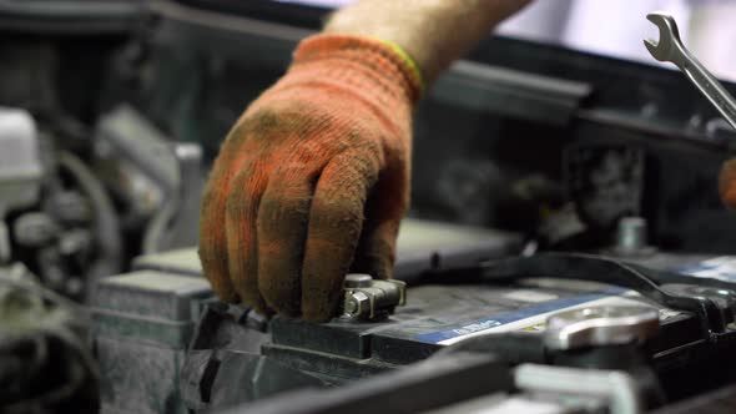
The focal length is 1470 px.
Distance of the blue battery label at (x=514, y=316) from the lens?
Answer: Roughly 36.7 inches from the viewpoint.
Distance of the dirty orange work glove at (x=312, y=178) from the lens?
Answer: Roughly 36.0 inches from the viewpoint.
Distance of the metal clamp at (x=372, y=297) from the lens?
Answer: Roughly 35.6 inches from the viewpoint.
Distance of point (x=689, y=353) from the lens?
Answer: Roughly 34.5 inches from the viewpoint.
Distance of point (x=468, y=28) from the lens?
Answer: Roughly 44.6 inches from the viewpoint.
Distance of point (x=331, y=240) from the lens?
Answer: Roughly 35.5 inches from the viewpoint.
